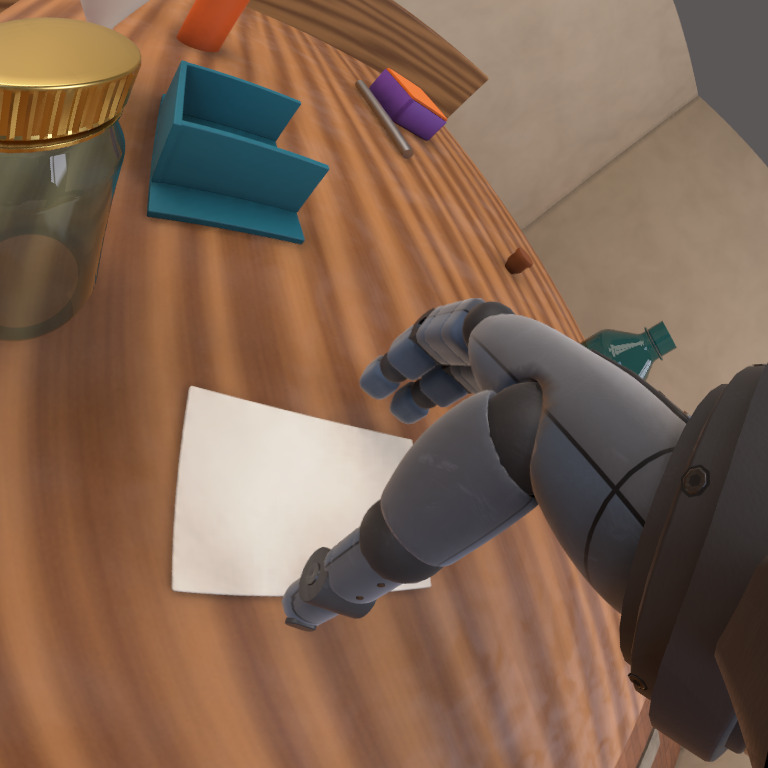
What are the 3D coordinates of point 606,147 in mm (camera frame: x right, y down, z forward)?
(1690, -1796, 2304)

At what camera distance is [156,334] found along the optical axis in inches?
5.84

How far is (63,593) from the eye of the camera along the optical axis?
0.273ft

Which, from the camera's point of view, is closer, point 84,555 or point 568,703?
point 84,555

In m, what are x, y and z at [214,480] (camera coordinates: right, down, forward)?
(-0.063, 0.036, 0.136)

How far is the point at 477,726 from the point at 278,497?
161mm

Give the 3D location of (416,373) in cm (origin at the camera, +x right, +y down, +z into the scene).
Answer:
(1.3, -0.4, 16.4)

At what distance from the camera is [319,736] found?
10.8cm

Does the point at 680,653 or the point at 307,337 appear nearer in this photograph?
the point at 680,653

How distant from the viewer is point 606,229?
101.21 inches

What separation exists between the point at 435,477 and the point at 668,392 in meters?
2.988

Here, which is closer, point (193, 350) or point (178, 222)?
point (193, 350)

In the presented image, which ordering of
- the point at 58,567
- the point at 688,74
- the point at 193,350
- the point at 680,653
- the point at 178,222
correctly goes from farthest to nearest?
the point at 688,74
the point at 178,222
the point at 193,350
the point at 58,567
the point at 680,653

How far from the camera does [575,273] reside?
2793 millimetres

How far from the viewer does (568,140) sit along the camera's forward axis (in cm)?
218.4

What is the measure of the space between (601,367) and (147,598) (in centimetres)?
14.4

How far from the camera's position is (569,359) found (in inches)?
2.78

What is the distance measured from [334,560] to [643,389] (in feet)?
0.270

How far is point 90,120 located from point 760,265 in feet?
10.459

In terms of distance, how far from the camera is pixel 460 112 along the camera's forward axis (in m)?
1.820

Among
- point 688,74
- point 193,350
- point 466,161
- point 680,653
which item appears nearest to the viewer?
point 680,653

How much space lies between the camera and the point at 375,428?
20.6 centimetres

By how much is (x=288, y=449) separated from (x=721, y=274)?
306.8 cm
